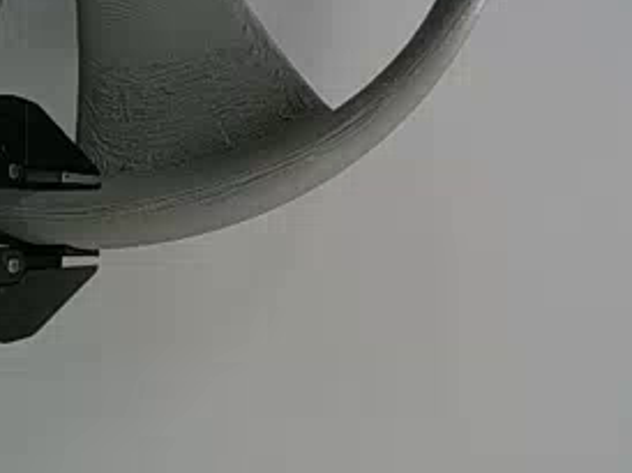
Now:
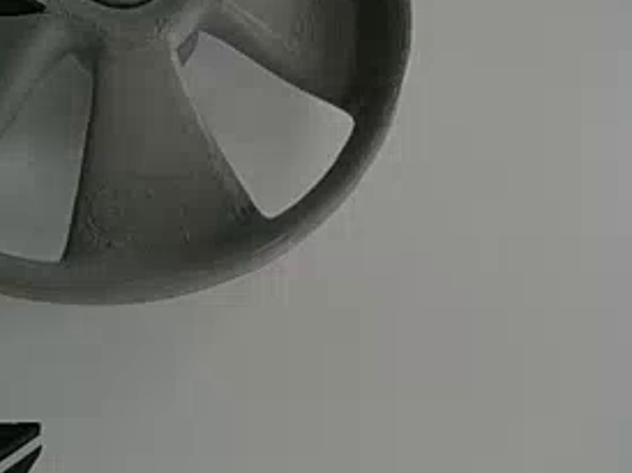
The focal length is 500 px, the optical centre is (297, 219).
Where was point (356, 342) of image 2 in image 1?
[413, 304]
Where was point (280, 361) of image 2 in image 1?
[324, 322]
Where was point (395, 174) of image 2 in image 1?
[461, 108]
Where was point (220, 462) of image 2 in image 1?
[255, 433]
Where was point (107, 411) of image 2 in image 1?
[133, 371]
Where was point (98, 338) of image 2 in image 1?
[123, 291]
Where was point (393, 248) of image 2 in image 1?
[458, 195]
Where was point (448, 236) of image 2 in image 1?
[527, 182]
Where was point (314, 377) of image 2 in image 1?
[364, 342]
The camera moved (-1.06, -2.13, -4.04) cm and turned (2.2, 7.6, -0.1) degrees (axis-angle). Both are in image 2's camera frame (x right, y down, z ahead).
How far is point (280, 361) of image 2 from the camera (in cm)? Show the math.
Same point in image 1: (324, 322)
Lens distortion: small
Without the rotation = (324, 322) rotated by (-2.2, -7.6, 0.1) degrees = (257, 342)
Shift in x = 257 - 280 = -23 px
Pixels from centre = 257 - 297 = -40 px
Depth = (focal length * move right - pixels from centre * move ahead) / shift = (500 * (-1.06) - (-40) * (-4.04)) / (-23) = (-530 - 161.6) / (-23) = -691.6 / (-23) = 30.1 cm
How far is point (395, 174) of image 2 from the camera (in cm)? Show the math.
Same point in image 1: (461, 108)
Lens distortion: small
Without the rotation = (461, 108) rotated by (-2.2, -7.6, 0.1) degrees = (389, 132)
Shift in y = 132 - 174 = -42 px
Pixels from centre = 132 - 219 = -87 px
Depth = (focal length * move down - pixels from centre * move ahead) / shift = (500 * (-2.13) - (-87) * (-4.04)) / (-42) = (-1065 - 351.48) / (-42) = -1416.48 / (-42) = 33.7 cm
